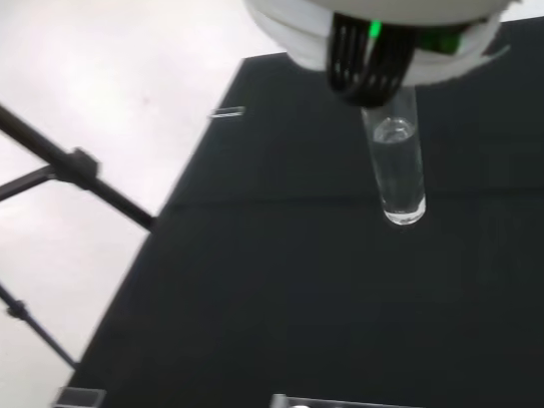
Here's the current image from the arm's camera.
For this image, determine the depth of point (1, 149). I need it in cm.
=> about 157.2 cm
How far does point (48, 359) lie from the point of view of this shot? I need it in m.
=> about 1.333 m
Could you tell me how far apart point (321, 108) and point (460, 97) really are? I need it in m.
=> about 0.168 m
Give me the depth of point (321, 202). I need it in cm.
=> about 62.6 cm
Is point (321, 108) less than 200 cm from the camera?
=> yes
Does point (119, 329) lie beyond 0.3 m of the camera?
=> yes
